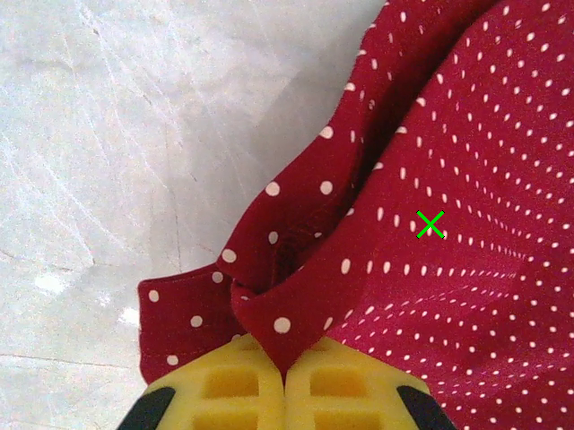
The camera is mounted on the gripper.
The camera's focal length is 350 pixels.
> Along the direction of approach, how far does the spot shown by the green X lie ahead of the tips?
2.8 in
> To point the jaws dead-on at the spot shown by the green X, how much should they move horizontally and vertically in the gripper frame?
right by 2.6 in and up by 0.0 in
